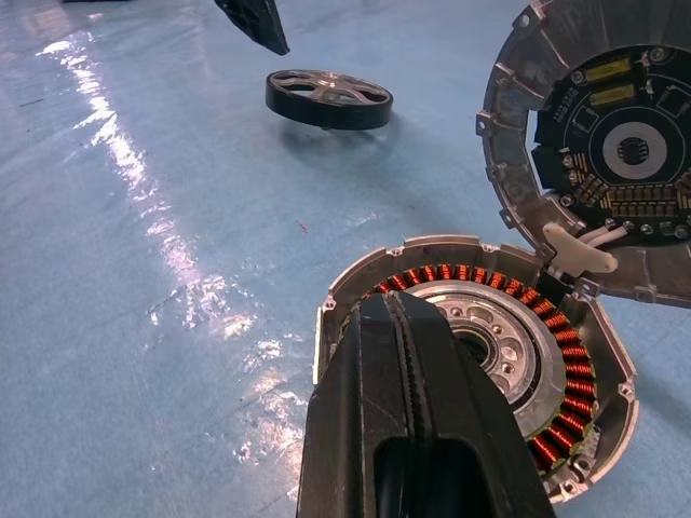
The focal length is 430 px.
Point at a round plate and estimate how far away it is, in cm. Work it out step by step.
Pixel: (315, 97)
Endpoints: (266, 93), (391, 106)
Span in the image = sqrt((391 - 266)**2 + (106 - 93)**2) = 126 px
Actual span ~ 8.2 cm
Depth = focal length * actual span / span in the image = 430 * 8.2 / 126 = 28.0 cm
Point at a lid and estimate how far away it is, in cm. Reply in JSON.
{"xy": [600, 67], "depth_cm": 10.9}
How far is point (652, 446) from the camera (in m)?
0.14
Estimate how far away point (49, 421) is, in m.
0.16
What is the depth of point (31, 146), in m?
0.32
